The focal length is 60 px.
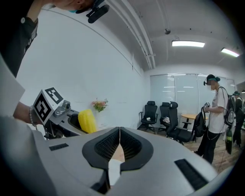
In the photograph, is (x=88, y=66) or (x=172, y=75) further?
(x=172, y=75)

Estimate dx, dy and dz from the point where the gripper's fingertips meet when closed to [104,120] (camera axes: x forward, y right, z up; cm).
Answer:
(66.4, -24.7, -27.5)

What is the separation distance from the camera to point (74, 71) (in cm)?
45.7

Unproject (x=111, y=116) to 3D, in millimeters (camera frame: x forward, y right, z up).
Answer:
(888, -170, -308)

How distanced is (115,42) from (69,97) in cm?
118.5

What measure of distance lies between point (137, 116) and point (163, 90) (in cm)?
136.8

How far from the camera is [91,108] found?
61.5 centimetres

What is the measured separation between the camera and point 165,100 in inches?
72.90

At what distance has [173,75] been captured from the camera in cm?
171.1

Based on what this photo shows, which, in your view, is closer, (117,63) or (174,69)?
(117,63)

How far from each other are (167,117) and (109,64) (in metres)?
2.197

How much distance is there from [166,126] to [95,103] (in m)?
2.189

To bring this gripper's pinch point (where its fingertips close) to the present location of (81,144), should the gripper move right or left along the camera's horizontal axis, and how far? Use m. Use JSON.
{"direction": "left", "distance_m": 0.047}

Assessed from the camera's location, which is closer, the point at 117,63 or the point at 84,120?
the point at 84,120

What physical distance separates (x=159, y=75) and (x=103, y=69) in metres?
2.200

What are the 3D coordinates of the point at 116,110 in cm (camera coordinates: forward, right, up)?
(97.2, -10.4, -23.2)

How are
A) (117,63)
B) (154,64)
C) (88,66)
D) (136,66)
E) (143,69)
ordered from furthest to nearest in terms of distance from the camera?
(143,69), (154,64), (136,66), (117,63), (88,66)

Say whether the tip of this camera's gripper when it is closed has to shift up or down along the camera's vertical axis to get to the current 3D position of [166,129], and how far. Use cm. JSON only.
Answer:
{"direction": "down", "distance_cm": 102.0}

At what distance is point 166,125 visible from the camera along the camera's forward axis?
1.403 metres

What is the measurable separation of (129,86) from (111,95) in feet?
1.951

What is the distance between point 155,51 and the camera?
1821 mm

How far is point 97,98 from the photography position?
0.685m

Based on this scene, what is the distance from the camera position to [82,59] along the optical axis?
1.653 feet

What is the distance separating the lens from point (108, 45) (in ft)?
2.511

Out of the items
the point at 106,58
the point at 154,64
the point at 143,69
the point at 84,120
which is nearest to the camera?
the point at 84,120

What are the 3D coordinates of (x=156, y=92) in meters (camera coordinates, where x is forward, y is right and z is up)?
(2.068, 1.295, 0.187)

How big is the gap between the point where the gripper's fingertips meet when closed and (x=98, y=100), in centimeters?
65.9
